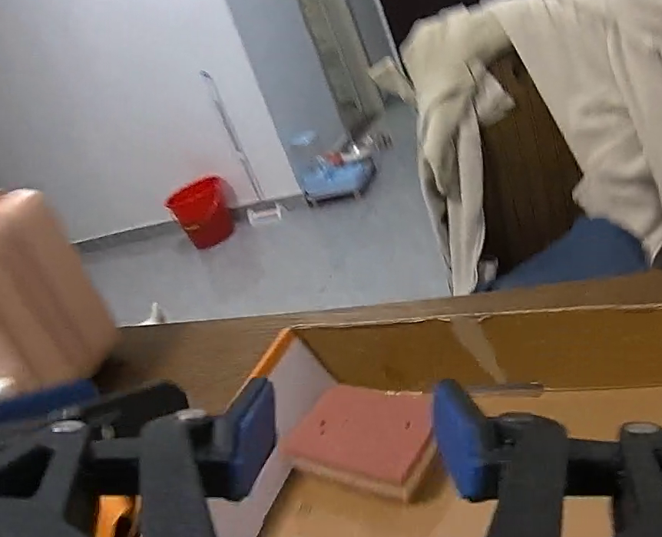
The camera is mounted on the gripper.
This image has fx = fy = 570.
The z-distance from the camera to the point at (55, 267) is 0.58 m.
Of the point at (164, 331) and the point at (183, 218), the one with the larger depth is the point at (183, 218).
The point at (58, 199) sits 3.51 m from the camera.
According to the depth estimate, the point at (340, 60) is 3.77 m from the camera.
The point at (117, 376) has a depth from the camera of 0.63 m.
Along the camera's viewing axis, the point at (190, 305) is 2.52 m out.
